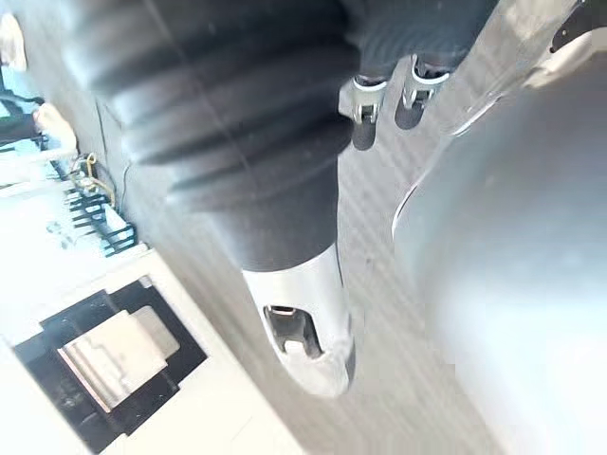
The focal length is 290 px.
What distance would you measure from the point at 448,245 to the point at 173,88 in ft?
0.49

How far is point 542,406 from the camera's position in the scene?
0.394ft

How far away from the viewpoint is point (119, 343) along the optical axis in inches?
56.06

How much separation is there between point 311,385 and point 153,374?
65.89 inches

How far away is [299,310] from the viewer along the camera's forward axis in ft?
0.24

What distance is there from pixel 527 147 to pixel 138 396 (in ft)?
5.67

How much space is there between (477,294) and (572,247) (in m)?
0.04

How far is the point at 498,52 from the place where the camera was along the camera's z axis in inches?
17.62

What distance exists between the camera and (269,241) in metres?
0.06

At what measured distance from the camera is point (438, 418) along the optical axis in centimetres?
79.1

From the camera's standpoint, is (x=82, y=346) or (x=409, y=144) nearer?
(x=409, y=144)

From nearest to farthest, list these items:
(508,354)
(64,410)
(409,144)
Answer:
(508,354)
(409,144)
(64,410)

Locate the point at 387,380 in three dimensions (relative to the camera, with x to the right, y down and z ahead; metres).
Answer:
(0.271, 0.422, 0.852)

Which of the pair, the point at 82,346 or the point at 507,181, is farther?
the point at 82,346

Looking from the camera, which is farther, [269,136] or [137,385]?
[137,385]

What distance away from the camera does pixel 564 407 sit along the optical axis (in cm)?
11.3

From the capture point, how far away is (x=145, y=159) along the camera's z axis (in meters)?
0.05

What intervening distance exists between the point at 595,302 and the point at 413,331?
68.8cm

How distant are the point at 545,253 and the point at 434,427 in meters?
0.93

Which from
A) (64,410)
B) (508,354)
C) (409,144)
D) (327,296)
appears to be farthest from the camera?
(64,410)

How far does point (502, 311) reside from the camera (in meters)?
0.13

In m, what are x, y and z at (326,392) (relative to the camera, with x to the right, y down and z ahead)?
(0.012, 0.061, 0.114)

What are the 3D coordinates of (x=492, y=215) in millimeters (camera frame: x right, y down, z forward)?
(91, -11, 133)
